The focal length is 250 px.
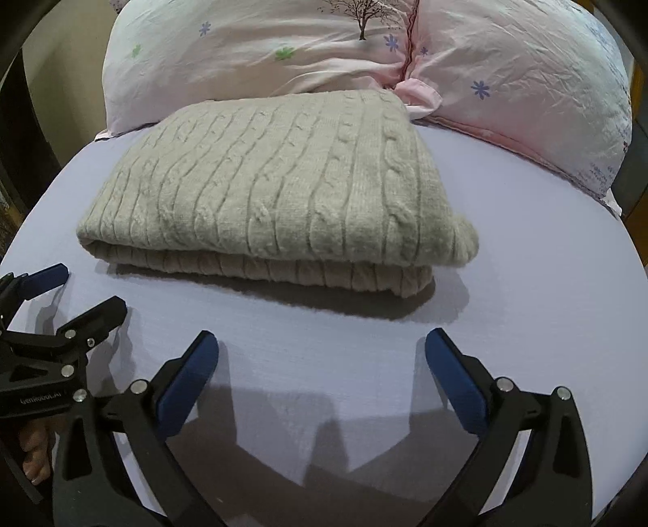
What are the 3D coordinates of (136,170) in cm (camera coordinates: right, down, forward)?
(-11.6, -6.0, 11.5)

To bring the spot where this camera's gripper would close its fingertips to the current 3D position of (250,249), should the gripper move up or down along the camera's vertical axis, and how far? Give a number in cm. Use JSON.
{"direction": "up", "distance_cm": 4.3}

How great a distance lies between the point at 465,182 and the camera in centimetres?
19.2

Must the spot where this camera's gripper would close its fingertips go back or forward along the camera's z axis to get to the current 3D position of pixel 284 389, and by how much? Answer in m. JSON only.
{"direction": "back", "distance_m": 0.028}

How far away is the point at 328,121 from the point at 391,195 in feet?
0.248

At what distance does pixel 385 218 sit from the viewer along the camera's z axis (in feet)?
0.293

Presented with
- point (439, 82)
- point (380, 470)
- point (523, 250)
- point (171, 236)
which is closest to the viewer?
point (380, 470)

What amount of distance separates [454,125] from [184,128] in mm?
316

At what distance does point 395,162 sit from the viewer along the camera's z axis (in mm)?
100

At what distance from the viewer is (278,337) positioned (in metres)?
0.115

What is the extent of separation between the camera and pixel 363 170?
10.2 centimetres

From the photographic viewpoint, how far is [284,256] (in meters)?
0.103

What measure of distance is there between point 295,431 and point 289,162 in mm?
122

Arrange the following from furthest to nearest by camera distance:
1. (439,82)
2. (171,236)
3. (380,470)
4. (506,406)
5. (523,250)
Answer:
(439,82)
(523,250)
(171,236)
(380,470)
(506,406)

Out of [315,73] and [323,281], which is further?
[315,73]

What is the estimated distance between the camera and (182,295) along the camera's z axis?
126mm

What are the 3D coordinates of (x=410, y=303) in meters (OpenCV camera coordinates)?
(0.047, 0.020, 0.126)

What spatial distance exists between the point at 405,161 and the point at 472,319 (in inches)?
3.61

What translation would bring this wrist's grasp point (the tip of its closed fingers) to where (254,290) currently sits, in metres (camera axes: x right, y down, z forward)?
(-0.038, -0.023, 0.000)

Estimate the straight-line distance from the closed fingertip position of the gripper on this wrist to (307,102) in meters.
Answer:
0.161

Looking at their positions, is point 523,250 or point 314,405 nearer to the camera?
point 314,405

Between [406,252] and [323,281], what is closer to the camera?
[406,252]

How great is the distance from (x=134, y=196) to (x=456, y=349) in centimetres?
18.2

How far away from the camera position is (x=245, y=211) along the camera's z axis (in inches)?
3.78

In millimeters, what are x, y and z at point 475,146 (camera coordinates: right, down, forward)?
(194, -151, 244)

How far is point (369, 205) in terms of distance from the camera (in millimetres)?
91

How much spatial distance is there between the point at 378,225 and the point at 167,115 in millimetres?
374
